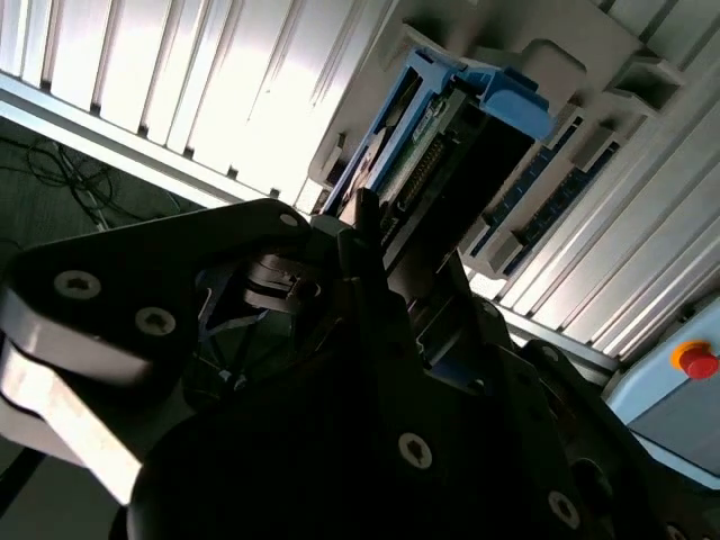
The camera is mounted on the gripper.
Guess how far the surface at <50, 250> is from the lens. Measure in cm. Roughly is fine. approx. 7 cm
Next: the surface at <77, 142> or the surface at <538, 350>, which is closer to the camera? the surface at <538, 350>
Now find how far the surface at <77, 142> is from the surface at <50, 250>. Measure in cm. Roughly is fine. approx. 37 cm
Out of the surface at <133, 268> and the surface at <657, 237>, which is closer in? the surface at <133, 268>
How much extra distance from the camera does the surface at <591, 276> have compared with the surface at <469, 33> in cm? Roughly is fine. approx. 10 cm
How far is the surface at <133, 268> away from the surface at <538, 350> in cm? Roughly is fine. approx. 10 cm
